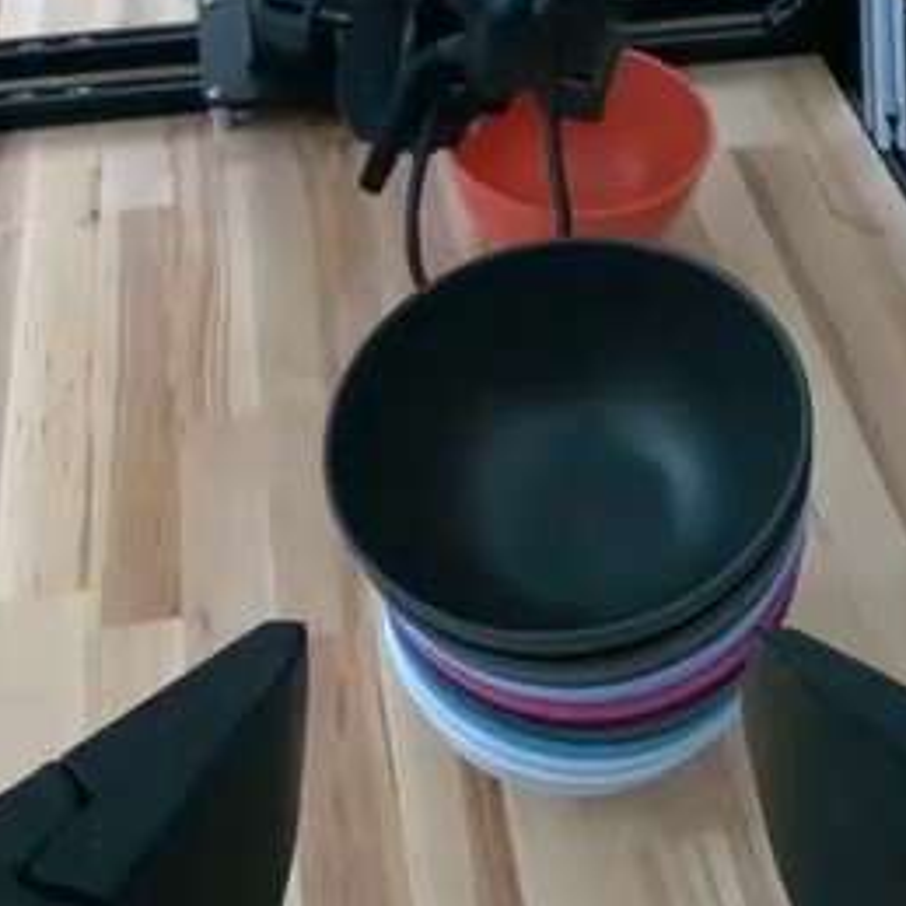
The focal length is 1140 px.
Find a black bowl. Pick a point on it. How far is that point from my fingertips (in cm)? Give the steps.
Where the fingertips would meet: at (549, 683), depth ≈ 11.0 cm
Black bowl: at (571, 393), depth ≈ 40.2 cm
Ahead = object depth − fingertip depth = 40.2 − 11.0 = 29.2 cm
Right of the fingertips ≈ 3.5 cm
Down from the fingertips ≈ -5.2 cm
Total distance = √(ahead² + right² + down²) = √(29.2² + 3.5² + (-5.2)²) = 29.9 cm
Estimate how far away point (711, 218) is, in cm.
69.4
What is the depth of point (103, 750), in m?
0.077
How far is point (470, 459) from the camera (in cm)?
39.9
